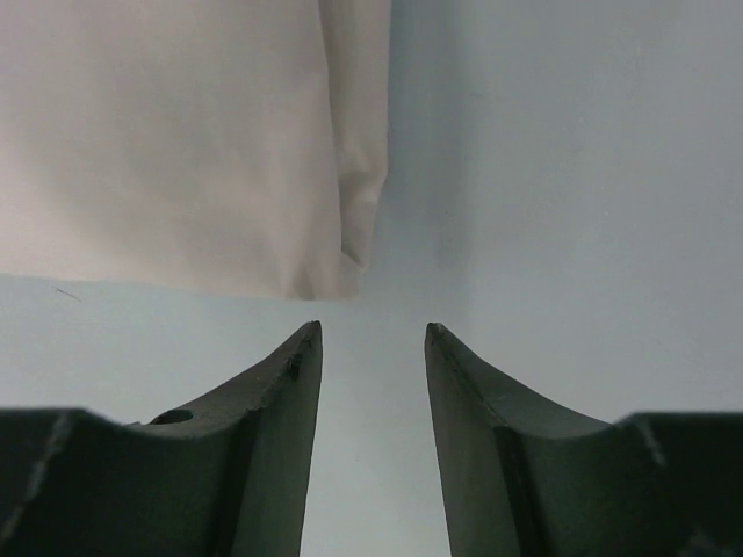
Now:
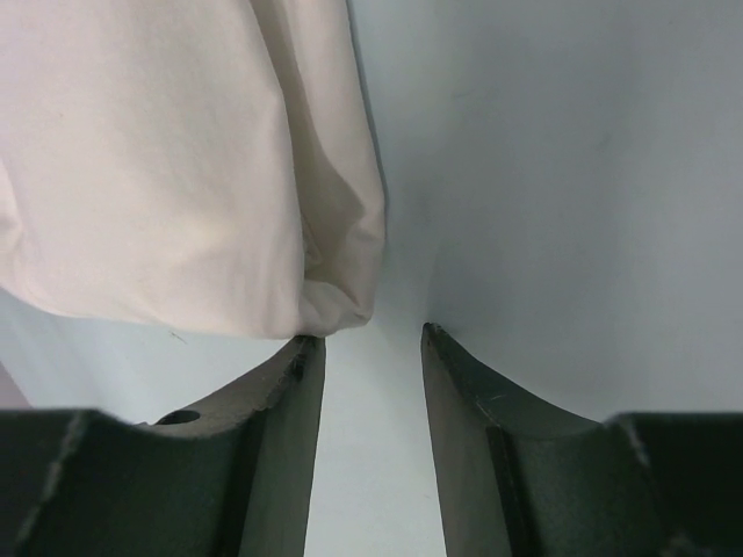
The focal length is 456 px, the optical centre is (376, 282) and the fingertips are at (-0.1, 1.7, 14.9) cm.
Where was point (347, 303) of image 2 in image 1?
[353, 266]
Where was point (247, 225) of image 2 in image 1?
[282, 186]
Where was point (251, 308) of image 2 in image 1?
[281, 269]
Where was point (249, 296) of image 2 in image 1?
[278, 257]
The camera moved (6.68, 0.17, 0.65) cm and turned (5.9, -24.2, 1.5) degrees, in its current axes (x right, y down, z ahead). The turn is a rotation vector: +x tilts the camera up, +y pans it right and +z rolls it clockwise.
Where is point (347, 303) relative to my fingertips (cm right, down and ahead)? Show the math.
Match in image 1: (353, 266)
Lens distortion: small
Corrected for the turn = (353, 266) rotated by (-5.9, 24.2, -1.5) degrees = (554, 312)
Shift in x = 554 - 347 = 207 px
Pixels from centre = 554 - 376 = 178 px
Depth = (focal length * move right - pixels from centre * move ahead) / shift = (456 * 6.68 - 178 * 0.65) / 207 = (3046.08 - 115.7) / 207 = 2930.38 / 207 = 14.2 cm
Right of the camera = (x - centre x) * depth / focal length = (347 - 376) * 14.2 / 456 = -0.9 cm
Down from the camera = (y - centre y) * depth / focal length = (303 - 282) * 14.2 / 456 = 0.7 cm
From the fingertips = (right, down, depth) - fingertips = (-0.9, 0.7, 14.2) - (-0.1, 1.7, 14.9) = (-0.8, -1.0, -0.7) cm
Between the fingers? maybe
